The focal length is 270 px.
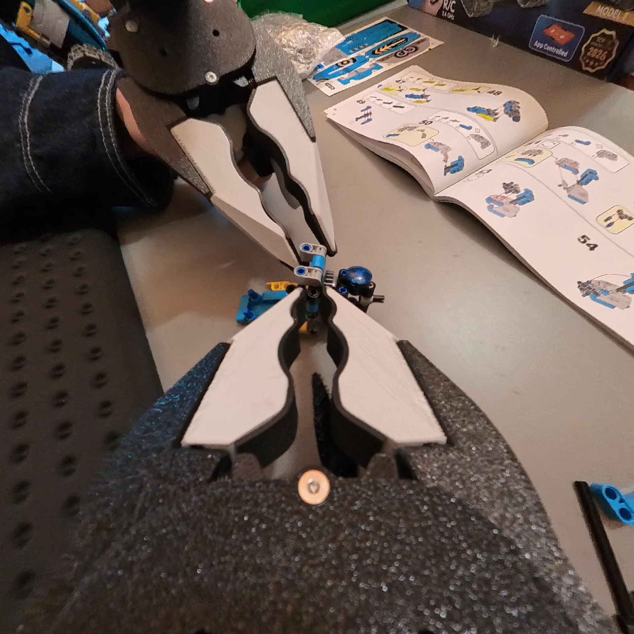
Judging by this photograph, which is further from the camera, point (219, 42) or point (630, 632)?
point (219, 42)

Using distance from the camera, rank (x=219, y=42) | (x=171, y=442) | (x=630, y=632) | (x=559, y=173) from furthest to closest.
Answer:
(x=559, y=173)
(x=219, y=42)
(x=630, y=632)
(x=171, y=442)

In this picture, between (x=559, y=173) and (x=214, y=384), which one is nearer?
(x=214, y=384)

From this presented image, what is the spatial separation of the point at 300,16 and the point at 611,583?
599mm

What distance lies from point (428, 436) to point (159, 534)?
58 mm

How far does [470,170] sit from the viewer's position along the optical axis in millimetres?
228

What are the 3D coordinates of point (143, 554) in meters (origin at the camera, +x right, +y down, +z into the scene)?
(-0.028, 0.039, 0.043)

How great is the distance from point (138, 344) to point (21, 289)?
0.118 metres

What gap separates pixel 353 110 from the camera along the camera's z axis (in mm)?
296

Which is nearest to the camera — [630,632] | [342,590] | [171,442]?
[342,590]

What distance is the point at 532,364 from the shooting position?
16.0 centimetres

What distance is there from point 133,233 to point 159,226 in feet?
0.089

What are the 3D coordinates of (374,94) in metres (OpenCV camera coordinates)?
(0.065, -0.255, 0.304)

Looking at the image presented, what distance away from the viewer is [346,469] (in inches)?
5.90

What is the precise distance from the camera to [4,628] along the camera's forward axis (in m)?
0.118

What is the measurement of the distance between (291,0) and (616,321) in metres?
0.524

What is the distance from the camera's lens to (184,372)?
191 millimetres

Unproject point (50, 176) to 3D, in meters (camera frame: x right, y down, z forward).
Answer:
(-0.217, -0.115, 0.217)

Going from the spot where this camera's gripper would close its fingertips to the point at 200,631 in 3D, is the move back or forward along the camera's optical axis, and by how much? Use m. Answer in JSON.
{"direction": "back", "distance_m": 0.116}

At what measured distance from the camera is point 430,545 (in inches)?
1.73

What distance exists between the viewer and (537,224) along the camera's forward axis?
0.191 m

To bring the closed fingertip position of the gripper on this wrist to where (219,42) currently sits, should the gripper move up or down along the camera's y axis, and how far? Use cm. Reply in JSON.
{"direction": "up", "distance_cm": 13.3}

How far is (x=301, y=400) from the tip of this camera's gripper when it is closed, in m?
0.072

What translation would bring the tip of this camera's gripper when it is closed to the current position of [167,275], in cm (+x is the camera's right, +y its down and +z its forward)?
(-13.2, -2.2, 8.3)

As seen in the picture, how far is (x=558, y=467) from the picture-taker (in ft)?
0.447

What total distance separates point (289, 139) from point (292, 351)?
0.411 ft

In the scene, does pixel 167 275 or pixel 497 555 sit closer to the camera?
pixel 497 555
